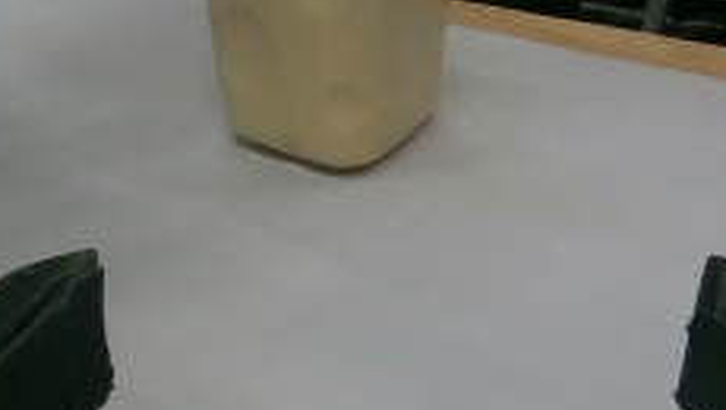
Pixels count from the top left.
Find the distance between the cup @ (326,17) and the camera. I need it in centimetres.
Approximately 25 cm.

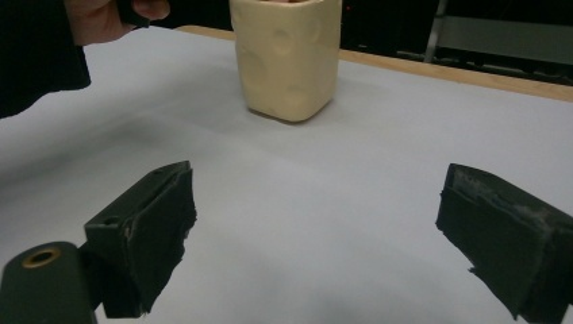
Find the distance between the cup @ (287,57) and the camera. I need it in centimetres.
Approximately 25 cm.

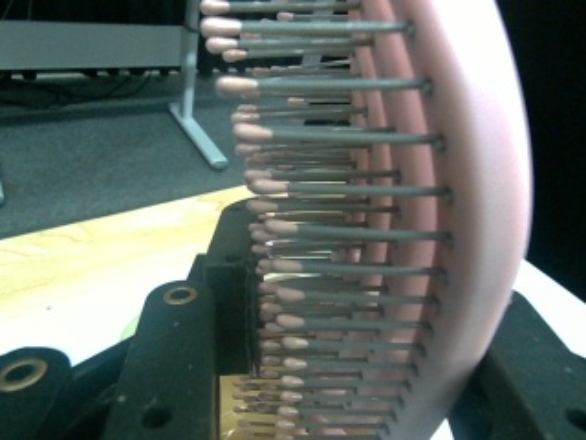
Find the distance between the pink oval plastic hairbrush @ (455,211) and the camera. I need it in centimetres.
Approximately 5 cm.

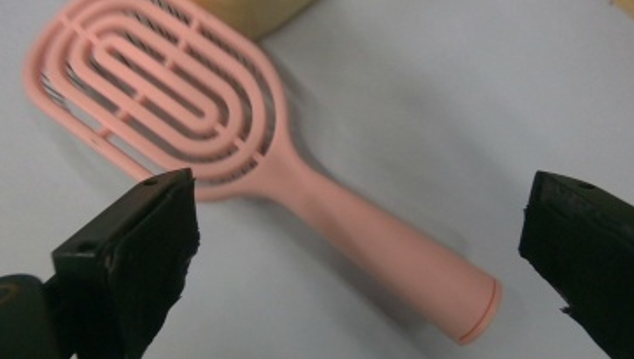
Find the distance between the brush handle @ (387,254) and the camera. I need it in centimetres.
Approximately 15 cm.

